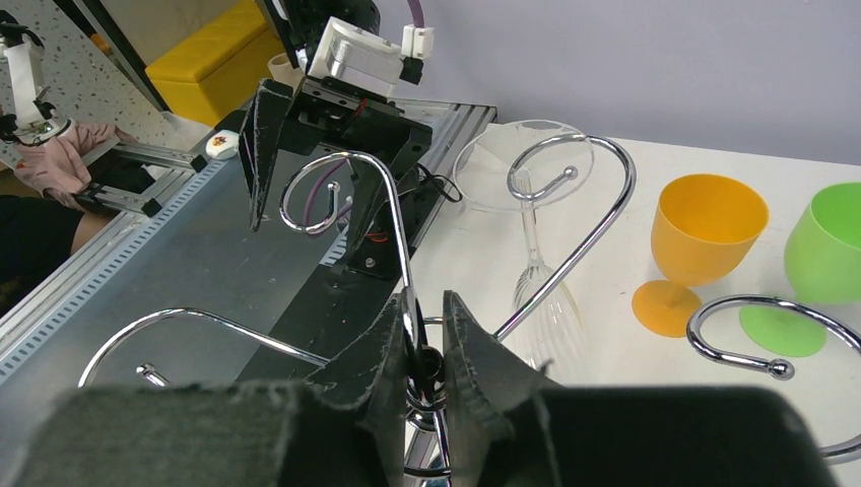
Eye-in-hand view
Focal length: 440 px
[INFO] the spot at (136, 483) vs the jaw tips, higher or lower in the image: lower
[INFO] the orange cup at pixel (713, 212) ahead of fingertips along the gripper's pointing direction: 0.207 m
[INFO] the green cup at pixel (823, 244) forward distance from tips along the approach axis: 0.139 m
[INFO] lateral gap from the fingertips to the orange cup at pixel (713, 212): right: 0.269 m
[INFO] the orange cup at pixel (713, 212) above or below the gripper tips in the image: above
